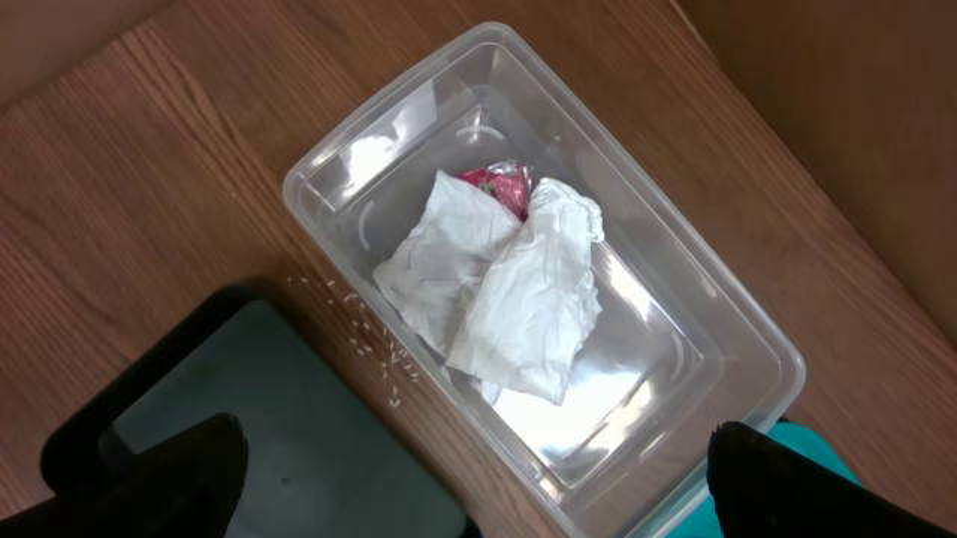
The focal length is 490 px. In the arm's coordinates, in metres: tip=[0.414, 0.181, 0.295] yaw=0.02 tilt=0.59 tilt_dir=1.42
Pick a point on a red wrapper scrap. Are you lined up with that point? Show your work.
Red wrapper scrap: pixel (501, 184)
Spot straight below the gripper: (440, 362)
Offset right in the image ≈ 0.047 m
Offset up in the image ≈ 0.136 m
Image right, in the arm's axes = (cos(yaw), sin(yaw)) = (cos(0.02), sin(0.02)) = (1.000, 0.020)
Image up, in the arm's axes = (-sin(yaw), cos(yaw)) = (-0.020, 1.000)
Move = offset right × image right + offset up × image up = 0.047 × (1.000, 0.020) + 0.136 × (-0.020, 1.000) = (0.044, 0.137) m
Goal = tip + move = (0.414, 0.181) + (0.044, 0.137) = (0.458, 0.318) m
Distance to move = √(0.044² + 0.137²) = 0.144 m
Lined up (within 0.02 m)? 0.144 ≥ 0.02, so no
